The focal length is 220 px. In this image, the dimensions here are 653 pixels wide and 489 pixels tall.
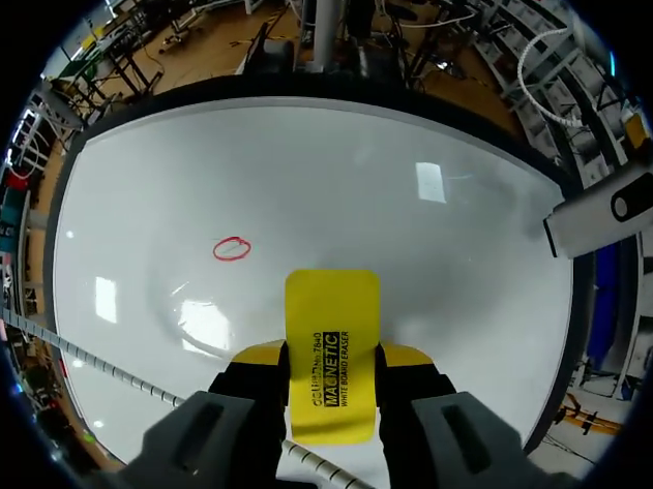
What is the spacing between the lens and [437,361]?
15.5 centimetres

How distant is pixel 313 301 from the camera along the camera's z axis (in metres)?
0.099

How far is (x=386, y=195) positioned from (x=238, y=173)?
0.126m

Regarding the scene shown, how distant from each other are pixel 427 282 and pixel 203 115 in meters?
0.276

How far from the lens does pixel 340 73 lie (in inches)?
7.72

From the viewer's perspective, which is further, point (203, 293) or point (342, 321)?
point (203, 293)

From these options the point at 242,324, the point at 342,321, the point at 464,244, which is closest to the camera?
the point at 342,321

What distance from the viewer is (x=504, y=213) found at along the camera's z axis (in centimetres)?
18.1

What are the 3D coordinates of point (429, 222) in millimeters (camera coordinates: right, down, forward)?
(89, -19, 173)

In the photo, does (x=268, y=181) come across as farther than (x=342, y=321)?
Yes

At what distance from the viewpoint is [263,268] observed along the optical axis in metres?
0.159

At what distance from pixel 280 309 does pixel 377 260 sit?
3.24 inches

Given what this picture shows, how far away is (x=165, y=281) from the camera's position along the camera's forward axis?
0.151 m

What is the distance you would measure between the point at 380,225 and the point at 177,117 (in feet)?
0.826

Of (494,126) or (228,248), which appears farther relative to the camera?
(494,126)

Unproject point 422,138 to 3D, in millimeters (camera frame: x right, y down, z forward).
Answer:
(96, -108, 185)

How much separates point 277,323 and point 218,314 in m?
0.049

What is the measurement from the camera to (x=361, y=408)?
8.5cm

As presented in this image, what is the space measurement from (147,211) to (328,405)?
0.725 ft

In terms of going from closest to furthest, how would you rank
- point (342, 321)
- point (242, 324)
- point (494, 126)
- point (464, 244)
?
1. point (342, 321)
2. point (242, 324)
3. point (464, 244)
4. point (494, 126)

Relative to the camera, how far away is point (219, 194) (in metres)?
0.165

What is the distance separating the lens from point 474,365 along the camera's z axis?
15.6cm

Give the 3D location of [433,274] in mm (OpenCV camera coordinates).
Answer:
(89, 25, 166)
